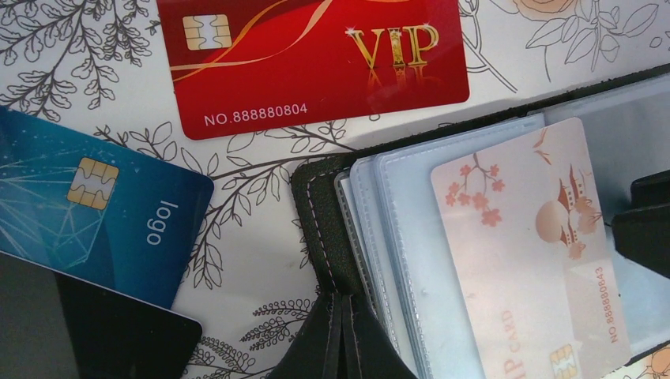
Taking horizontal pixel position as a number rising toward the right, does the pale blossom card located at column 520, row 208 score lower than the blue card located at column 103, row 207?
no
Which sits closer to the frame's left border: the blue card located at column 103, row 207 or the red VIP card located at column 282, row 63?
the blue card
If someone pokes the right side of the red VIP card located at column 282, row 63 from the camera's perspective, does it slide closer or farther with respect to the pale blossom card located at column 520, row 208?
farther
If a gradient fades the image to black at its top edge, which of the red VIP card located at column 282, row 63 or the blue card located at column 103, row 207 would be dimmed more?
the red VIP card
